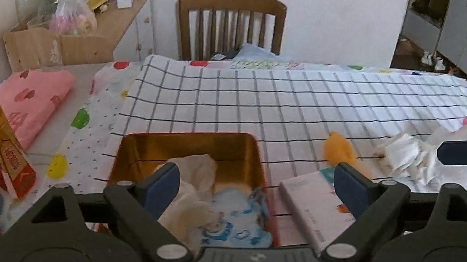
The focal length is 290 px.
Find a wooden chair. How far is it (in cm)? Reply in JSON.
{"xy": [230, 22], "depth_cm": 123.6}
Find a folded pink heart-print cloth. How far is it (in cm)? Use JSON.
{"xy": [36, 95], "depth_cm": 47.0}
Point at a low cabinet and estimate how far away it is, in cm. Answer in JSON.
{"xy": [129, 22], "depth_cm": 81.8}
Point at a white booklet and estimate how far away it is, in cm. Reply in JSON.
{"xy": [314, 204], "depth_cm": 34.0}
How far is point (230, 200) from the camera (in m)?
0.349
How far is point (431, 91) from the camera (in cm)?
64.3
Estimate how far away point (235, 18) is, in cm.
122.5
